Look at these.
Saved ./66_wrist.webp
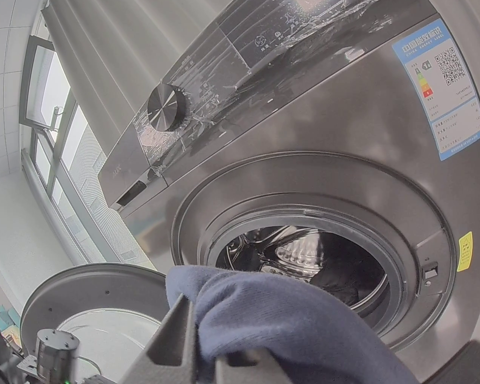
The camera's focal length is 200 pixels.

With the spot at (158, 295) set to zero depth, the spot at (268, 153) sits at -0.11 meters.
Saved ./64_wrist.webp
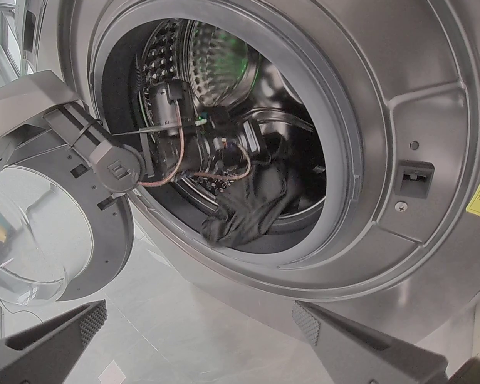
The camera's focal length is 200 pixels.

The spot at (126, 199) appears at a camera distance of 0.34 meters.
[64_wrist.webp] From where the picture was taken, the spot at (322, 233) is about 0.16 meters away.
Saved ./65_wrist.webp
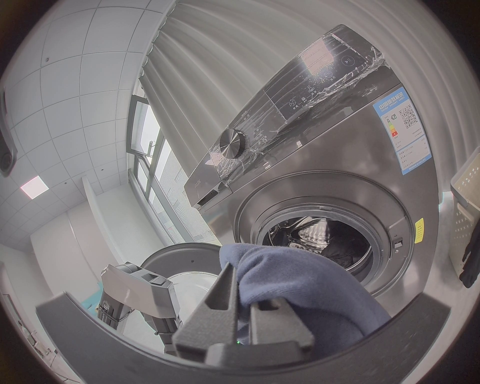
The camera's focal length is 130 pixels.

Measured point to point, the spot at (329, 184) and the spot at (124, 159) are 3.83 meters apart.
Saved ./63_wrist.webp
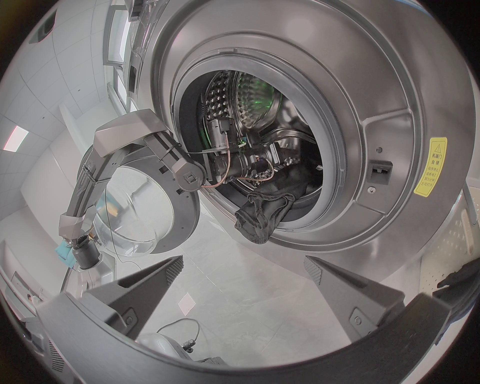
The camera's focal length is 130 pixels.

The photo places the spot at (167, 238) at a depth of 0.42 meters.
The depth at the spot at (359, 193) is 0.10 meters.
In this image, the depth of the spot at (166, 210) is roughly 0.36 meters.
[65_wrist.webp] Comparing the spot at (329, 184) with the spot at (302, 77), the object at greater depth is the spot at (329, 184).
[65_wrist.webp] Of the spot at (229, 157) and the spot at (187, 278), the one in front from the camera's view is the spot at (229, 157).
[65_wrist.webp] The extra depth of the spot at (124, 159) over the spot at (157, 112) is 1.28 meters.
